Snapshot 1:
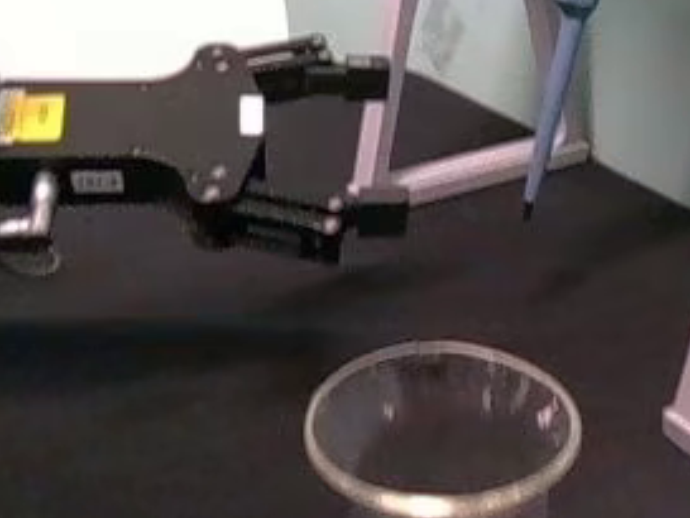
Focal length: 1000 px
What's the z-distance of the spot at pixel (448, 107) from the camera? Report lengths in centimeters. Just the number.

77.0

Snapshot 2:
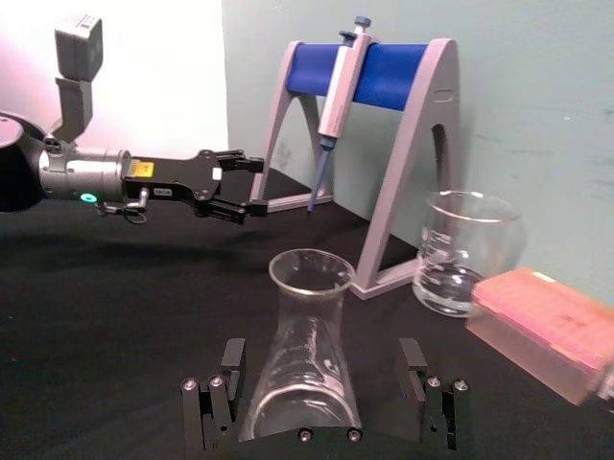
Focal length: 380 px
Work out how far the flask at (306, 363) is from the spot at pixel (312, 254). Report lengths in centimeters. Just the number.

6.0

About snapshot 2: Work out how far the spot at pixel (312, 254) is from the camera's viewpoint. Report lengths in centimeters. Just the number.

21.7

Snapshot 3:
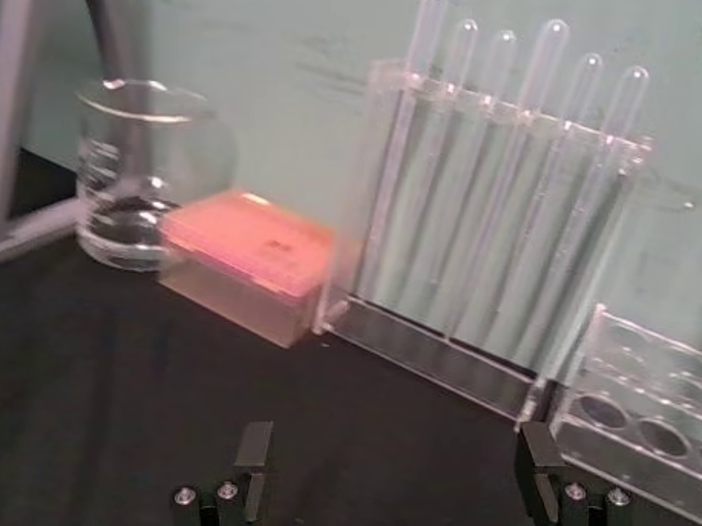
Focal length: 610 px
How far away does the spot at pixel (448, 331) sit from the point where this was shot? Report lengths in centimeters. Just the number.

45.0

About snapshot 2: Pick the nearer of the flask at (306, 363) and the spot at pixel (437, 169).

flask at (306, 363)

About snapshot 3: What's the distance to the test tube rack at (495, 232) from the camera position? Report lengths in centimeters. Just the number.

40.7

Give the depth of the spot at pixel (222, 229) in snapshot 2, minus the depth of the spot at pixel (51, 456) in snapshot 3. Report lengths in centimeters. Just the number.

29.1

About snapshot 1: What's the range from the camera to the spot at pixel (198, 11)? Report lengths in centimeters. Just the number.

108.0

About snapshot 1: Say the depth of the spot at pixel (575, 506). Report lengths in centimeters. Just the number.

35.6

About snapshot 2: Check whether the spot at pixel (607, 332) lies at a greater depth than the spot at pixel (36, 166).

nope

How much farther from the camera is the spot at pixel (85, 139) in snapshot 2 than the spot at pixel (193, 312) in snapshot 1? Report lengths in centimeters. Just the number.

46.3

